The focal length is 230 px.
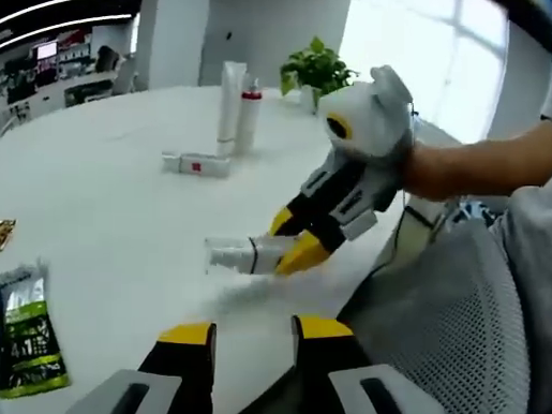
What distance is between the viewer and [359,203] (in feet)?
0.581

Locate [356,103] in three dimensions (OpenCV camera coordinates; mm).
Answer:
(61, -77, 150)

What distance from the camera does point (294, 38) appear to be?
2176 millimetres

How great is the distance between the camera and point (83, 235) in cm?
20.3

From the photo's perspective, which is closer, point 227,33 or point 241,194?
point 241,194

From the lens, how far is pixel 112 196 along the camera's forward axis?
271mm

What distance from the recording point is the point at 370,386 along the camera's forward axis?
0.050 meters

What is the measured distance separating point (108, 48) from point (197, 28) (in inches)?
60.16

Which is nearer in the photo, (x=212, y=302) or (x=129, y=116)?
(x=212, y=302)

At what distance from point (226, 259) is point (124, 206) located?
195 mm

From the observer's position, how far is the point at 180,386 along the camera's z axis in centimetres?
5.0

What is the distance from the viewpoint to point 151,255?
8.55 inches

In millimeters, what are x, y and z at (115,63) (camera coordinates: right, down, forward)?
(-2318, -2193, 2248)

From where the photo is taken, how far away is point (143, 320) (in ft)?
0.521

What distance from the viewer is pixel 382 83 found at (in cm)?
13.6

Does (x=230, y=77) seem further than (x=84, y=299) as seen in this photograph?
Yes

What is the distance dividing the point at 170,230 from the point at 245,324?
0.146 metres

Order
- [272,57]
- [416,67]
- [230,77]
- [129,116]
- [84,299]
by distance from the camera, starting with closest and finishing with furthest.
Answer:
[84,299]
[230,77]
[129,116]
[416,67]
[272,57]

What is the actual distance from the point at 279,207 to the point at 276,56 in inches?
110.00

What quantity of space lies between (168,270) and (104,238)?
0.319 ft

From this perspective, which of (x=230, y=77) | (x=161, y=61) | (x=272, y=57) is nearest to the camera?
(x=230, y=77)

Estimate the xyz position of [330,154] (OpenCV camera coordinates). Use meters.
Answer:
(0.059, -0.055, 0.235)

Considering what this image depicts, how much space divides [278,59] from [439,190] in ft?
9.450
